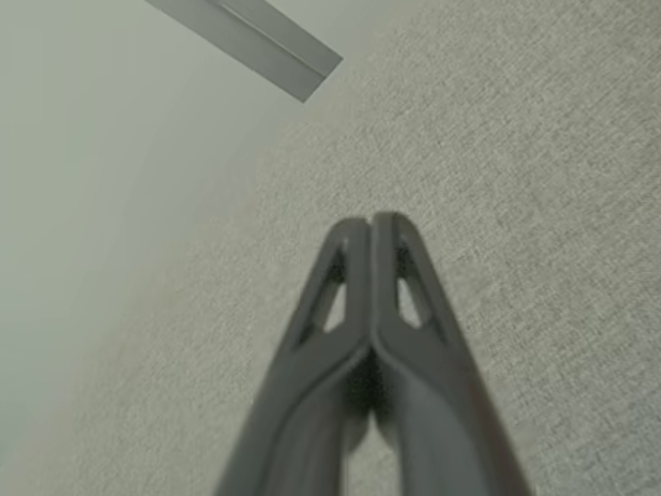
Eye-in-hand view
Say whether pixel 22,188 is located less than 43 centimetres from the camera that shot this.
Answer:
No
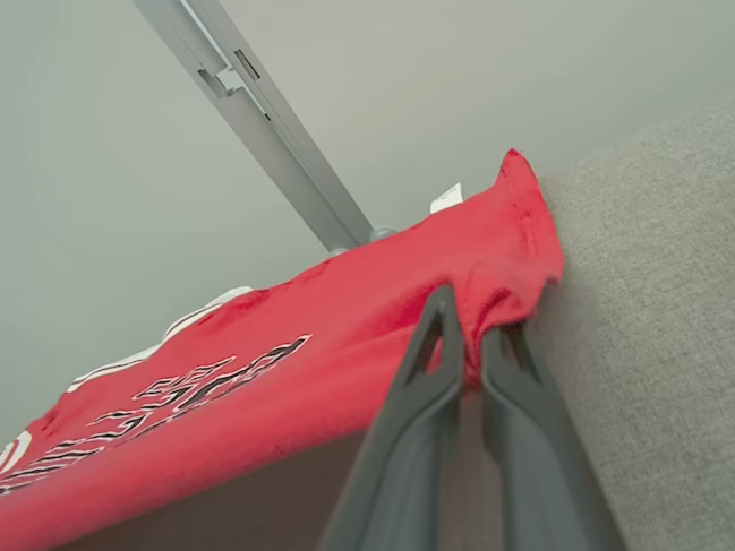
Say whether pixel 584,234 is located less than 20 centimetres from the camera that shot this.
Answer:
No
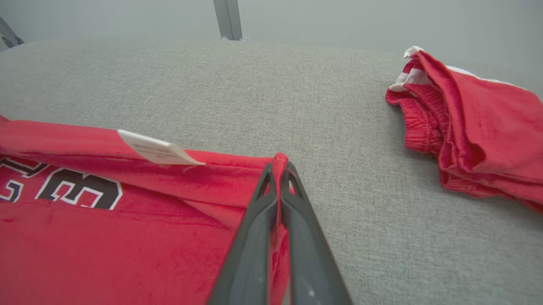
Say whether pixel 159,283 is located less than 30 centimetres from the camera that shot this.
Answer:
Yes
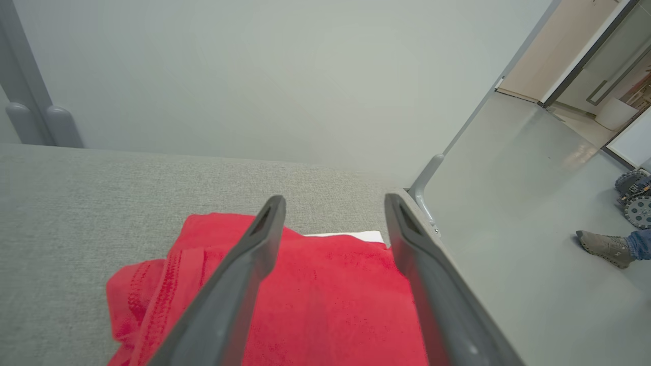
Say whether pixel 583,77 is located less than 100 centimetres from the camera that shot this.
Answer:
No
